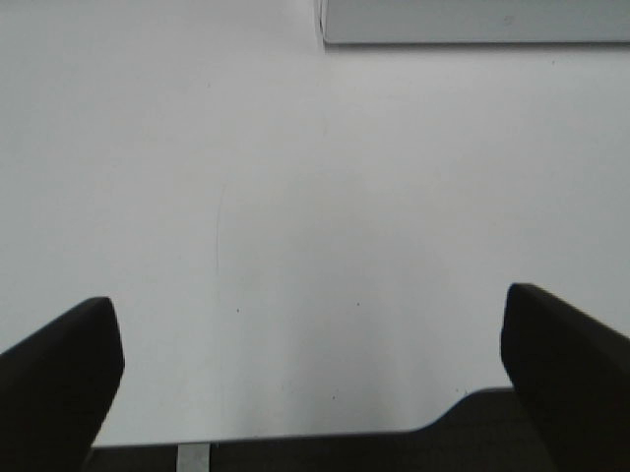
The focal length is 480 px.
depth margin the surface at (407, 75) over the surface at (334, 217)	75 millimetres
the surface at (549, 442) observed depth	104 millimetres
range to the surface at (503, 227)	398 millimetres
Distance (the surface at (429, 261), the surface at (549, 442))	281 millimetres
